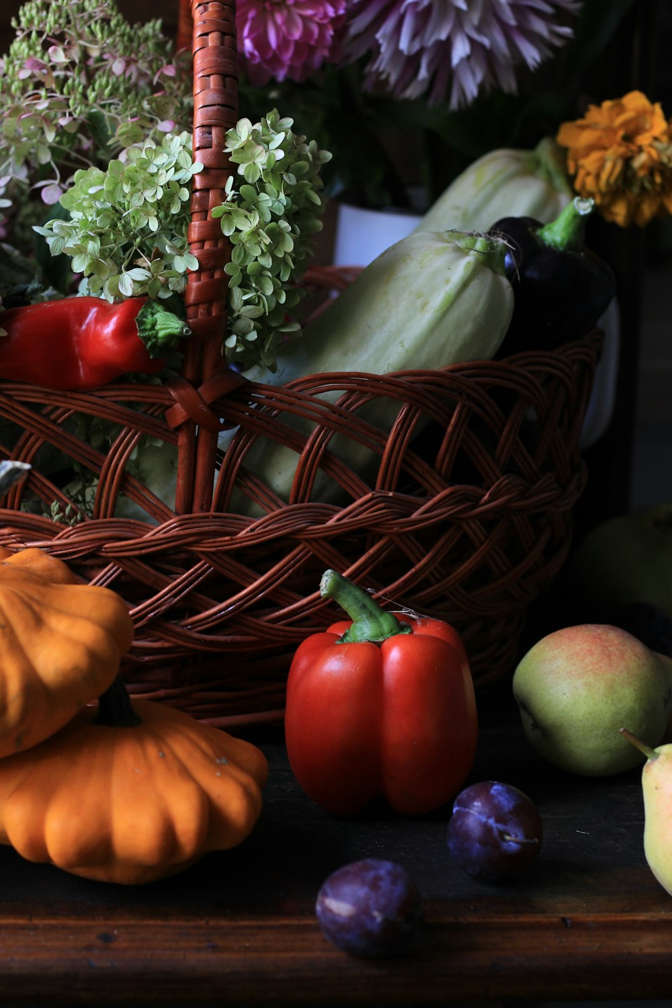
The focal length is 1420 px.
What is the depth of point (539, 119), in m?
0.97
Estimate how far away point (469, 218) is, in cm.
85.0
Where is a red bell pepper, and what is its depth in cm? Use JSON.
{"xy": [380, 707], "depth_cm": 60.6}
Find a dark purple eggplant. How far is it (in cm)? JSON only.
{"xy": [552, 279], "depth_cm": 72.8}
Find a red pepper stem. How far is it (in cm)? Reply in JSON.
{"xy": [359, 611], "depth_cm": 61.8}
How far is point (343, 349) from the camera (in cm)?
69.3
